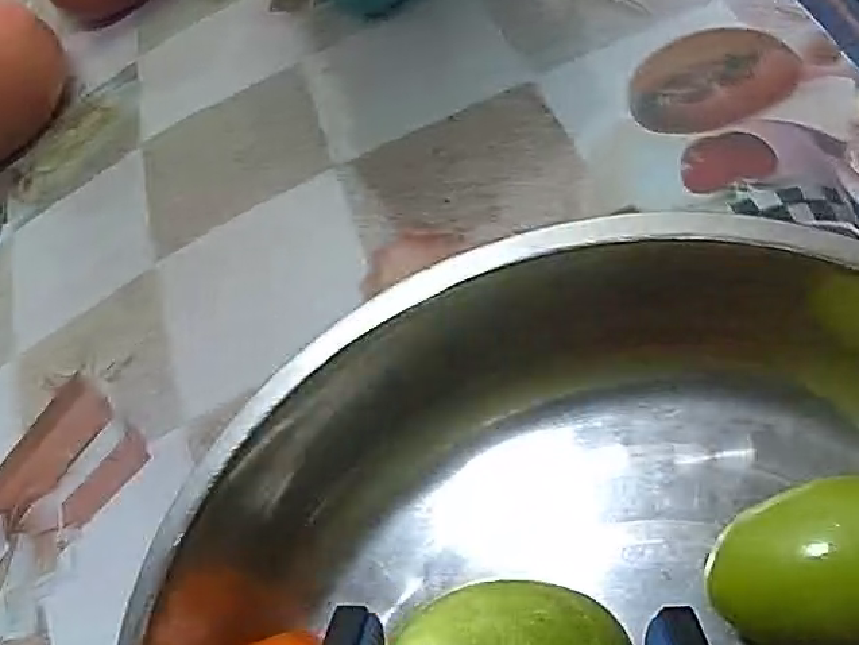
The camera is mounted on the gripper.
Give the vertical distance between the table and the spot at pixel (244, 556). 2 centimetres
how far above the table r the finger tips 5 centimetres
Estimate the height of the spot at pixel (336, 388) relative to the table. 3 centimetres
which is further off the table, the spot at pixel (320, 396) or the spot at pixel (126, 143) The spot at pixel (320, 396)
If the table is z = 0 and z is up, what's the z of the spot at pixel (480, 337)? 2 centimetres
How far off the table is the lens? 18 centimetres
